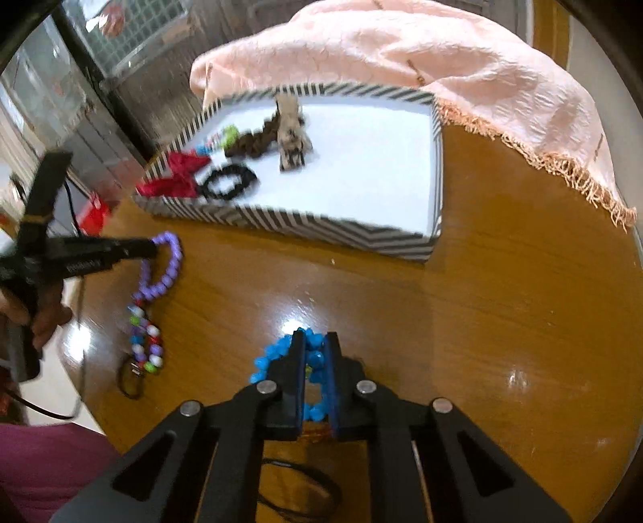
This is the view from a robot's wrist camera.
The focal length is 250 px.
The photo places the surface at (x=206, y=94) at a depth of 315 mm.
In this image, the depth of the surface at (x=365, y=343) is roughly 154 mm.
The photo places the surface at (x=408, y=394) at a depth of 133 mm.
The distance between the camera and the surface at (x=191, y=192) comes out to 245 mm.
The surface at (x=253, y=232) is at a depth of 214 mm.
